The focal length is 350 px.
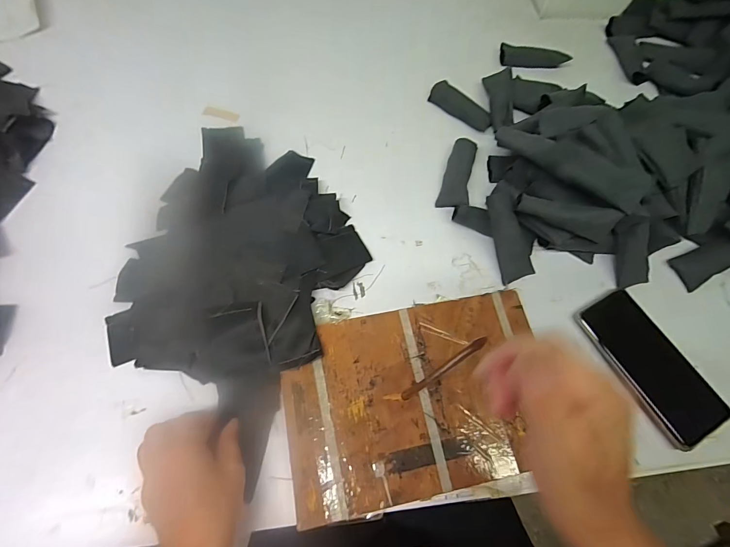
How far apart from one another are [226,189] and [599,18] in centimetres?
69.9

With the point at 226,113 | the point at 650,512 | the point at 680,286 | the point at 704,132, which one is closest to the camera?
the point at 704,132

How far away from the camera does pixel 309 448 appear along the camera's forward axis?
33.1cm

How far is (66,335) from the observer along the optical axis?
1.209 ft

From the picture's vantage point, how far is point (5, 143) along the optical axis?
43.1 cm

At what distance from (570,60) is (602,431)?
616 millimetres

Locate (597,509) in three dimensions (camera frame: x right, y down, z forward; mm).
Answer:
(109, 110, 166)

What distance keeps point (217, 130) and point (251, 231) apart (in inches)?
7.64

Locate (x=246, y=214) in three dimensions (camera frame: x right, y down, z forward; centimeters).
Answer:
(-13.4, -6.7, 40.0)

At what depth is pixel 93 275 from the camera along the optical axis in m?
0.394

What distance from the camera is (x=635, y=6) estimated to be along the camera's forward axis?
623 mm

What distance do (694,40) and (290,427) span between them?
835 millimetres

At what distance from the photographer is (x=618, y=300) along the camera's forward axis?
415 mm

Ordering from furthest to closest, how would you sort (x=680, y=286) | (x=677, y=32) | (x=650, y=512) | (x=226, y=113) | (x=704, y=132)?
(x=650, y=512) > (x=677, y=32) > (x=226, y=113) > (x=680, y=286) > (x=704, y=132)

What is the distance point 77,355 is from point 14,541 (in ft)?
0.516

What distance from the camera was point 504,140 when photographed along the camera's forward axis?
43.5 centimetres

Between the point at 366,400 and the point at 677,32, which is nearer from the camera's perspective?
the point at 366,400

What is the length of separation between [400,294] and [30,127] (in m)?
0.517

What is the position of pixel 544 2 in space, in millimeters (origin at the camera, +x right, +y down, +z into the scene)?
(316, -476, 622)

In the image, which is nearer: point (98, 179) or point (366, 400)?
point (366, 400)

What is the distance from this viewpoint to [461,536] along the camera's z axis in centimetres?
40.1

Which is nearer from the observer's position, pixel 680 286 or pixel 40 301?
pixel 40 301

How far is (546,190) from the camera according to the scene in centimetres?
41.2
